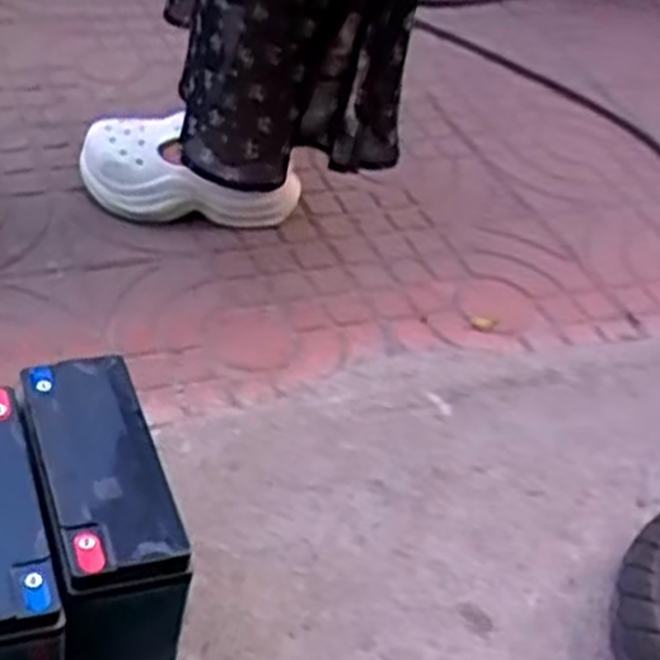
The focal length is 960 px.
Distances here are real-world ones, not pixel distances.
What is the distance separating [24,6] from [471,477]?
1.061 metres

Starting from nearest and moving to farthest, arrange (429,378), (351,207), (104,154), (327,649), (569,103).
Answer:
(327,649) → (429,378) → (104,154) → (351,207) → (569,103)

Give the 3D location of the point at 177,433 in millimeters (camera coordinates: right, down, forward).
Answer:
(-140, 94, 873)

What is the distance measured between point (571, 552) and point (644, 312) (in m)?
0.473

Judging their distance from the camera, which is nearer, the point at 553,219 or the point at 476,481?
the point at 476,481

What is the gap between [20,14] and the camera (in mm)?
1476

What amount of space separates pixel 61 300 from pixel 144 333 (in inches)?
4.00

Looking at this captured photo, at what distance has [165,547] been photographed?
0.536 meters

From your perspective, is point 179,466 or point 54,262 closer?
point 179,466

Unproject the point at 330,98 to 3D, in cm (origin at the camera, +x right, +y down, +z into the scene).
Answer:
(-0.3, -22.3, 98.2)

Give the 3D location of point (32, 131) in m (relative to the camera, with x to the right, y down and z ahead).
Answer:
(-0.384, -0.255, 1.240)

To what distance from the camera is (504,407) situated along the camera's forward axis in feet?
3.219

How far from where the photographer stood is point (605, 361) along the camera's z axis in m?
1.107

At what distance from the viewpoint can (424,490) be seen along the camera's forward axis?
2.814ft

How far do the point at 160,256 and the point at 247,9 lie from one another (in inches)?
12.63

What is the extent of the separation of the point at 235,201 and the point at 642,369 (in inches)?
19.33

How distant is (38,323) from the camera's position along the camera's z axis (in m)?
0.966

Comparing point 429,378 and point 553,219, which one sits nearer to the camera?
point 429,378

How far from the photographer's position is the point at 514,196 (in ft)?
4.545

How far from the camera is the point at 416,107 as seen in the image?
1.489 metres

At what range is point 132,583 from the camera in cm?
53.1

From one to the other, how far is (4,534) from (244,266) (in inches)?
24.70

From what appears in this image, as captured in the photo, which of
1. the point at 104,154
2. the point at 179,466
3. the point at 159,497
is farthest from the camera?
the point at 104,154
